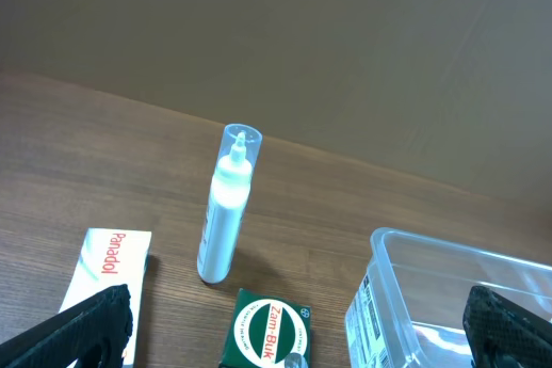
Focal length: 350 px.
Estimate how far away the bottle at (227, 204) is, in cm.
27.2
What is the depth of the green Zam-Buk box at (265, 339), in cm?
25.2
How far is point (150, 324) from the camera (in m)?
0.257
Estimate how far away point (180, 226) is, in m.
0.358
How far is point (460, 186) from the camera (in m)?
0.689
